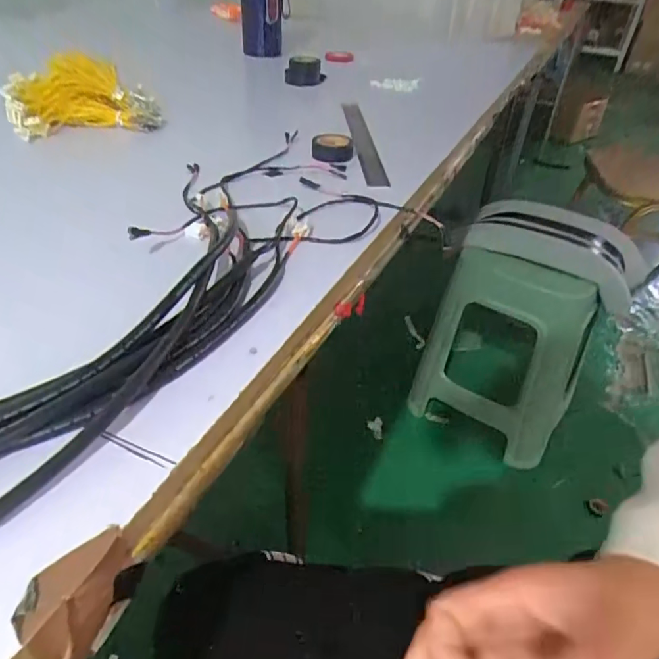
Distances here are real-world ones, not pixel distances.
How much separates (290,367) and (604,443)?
1267 mm

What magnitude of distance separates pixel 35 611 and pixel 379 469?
117.9 cm

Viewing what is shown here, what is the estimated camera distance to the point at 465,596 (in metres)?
0.248

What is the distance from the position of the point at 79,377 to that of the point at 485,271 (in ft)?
3.072

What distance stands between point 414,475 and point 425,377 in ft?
0.865

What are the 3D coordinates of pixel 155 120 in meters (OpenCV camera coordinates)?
(-0.228, -0.275, 0.672)

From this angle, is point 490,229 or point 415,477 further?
point 415,477

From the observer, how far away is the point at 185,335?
321 millimetres

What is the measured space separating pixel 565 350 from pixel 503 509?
1.554 feet

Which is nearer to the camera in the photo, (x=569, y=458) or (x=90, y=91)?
(x=90, y=91)

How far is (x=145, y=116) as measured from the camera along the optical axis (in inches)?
26.30

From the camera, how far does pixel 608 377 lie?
1.479m

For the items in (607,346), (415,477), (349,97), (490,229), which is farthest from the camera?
(607,346)

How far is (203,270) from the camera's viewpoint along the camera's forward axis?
0.347 meters

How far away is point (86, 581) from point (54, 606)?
1.3cm

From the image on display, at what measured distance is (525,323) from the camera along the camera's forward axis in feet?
3.489

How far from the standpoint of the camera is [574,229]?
1204mm

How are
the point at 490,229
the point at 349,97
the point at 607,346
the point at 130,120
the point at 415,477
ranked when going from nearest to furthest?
1. the point at 130,120
2. the point at 349,97
3. the point at 490,229
4. the point at 415,477
5. the point at 607,346

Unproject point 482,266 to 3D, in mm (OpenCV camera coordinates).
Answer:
(323, -134, 1081)

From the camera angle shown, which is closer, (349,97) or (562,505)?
(349,97)

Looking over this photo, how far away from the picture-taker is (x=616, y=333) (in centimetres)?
165.4

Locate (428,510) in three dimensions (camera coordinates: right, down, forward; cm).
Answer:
(25.5, 46.7, 131.8)

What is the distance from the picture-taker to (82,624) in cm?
20.9
